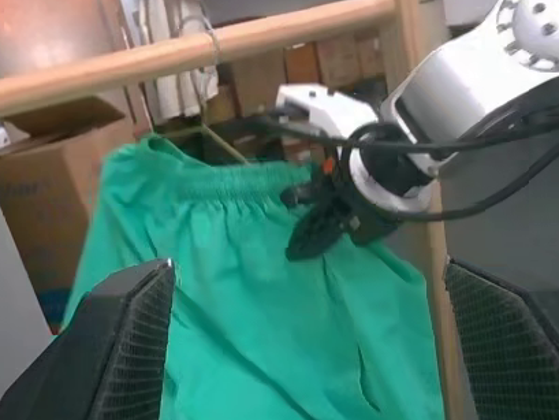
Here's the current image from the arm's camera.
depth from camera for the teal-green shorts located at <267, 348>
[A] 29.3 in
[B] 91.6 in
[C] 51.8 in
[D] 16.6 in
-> [D] 16.6 in
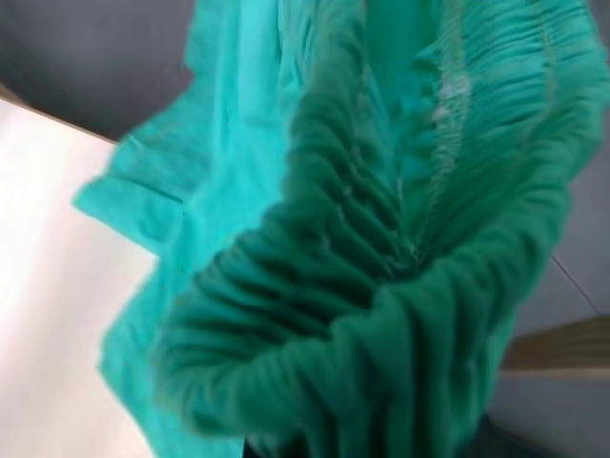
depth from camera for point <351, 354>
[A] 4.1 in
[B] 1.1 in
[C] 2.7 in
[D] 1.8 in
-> [C] 2.7 in
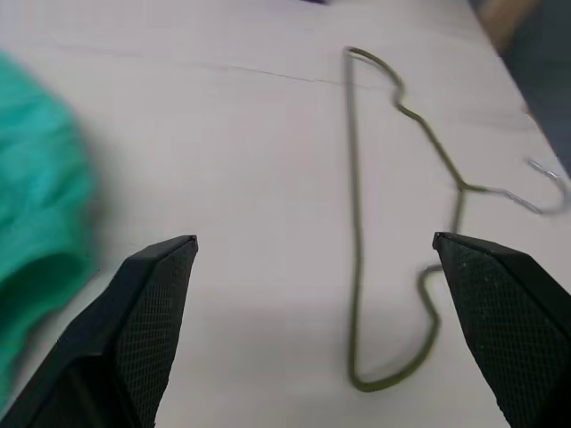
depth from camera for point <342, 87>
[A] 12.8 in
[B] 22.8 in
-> [A] 12.8 in
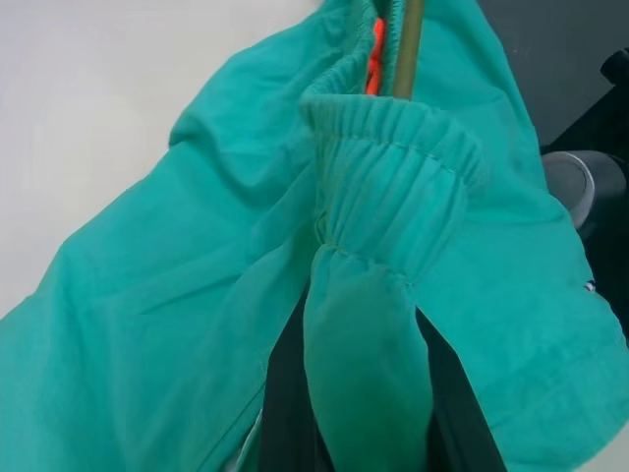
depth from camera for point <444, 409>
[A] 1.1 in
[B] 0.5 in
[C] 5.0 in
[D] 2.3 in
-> [D] 2.3 in
